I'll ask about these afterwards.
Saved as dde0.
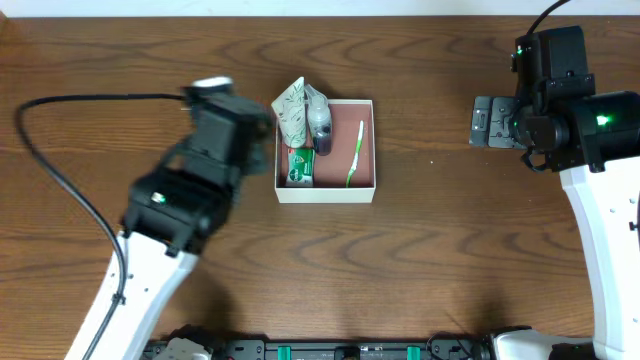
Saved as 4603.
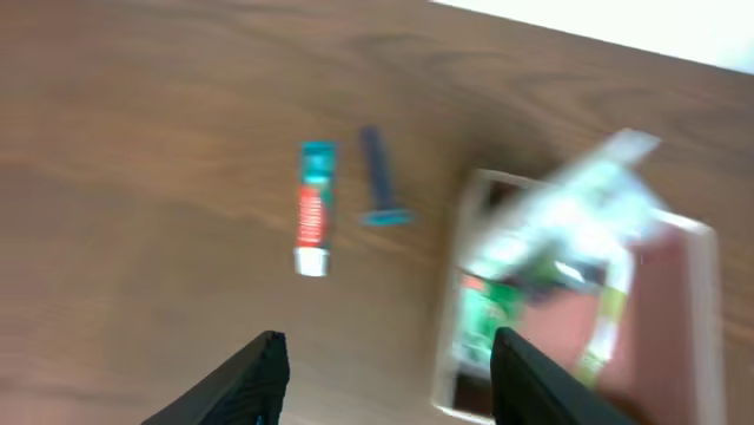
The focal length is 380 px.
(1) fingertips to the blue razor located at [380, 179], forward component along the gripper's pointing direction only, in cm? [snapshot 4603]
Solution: 31.7
